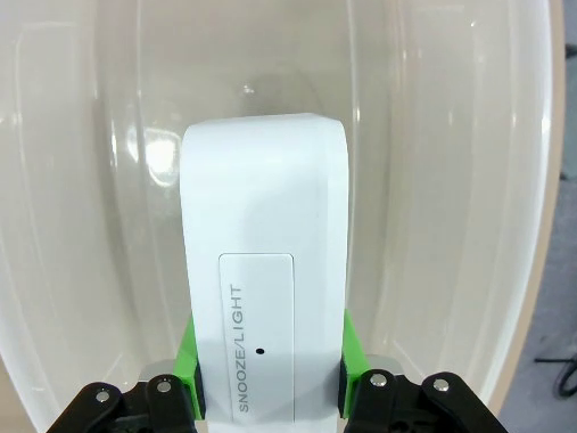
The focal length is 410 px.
Operator: How distant is point (355, 23) from point (563, 289)? Answer in centimeters.
Robot: Roughly 167.4 cm in a straight line.
Operator: How far does the camera sit from point (115, 270)? Answer in centimeters.
Robot: Maybe 23.8 cm.
Operator: Which has the larger distance to the camera, point (173, 427) or point (329, 78)?
Robot: Point (329, 78) is farther.
Operator: If you measured from the camera, would point (23, 315) or point (355, 23) be closer?
Robot: Point (23, 315) is the nearer one.
